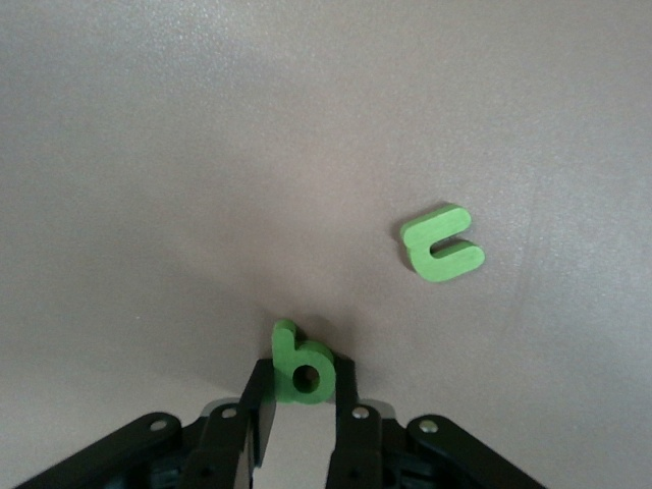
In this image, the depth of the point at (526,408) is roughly 16 centimetres.
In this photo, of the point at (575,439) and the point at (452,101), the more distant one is the point at (575,439).
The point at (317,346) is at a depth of 15 centimetres.
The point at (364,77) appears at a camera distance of 13 centimetres.
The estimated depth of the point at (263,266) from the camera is 15 centimetres.
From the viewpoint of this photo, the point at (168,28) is 13 centimetres away.
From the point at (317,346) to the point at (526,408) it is 9 centimetres.
